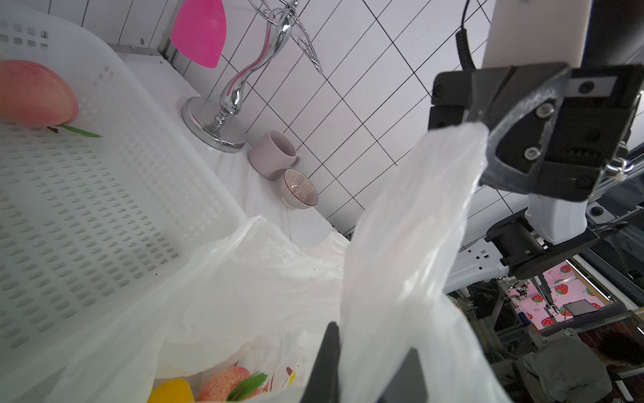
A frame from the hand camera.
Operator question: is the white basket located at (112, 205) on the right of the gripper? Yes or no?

No.

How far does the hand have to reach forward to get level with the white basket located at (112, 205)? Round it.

21 centimetres.

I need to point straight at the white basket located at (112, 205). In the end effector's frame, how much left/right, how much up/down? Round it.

Left by 30 centimetres, then down by 5 centimetres.

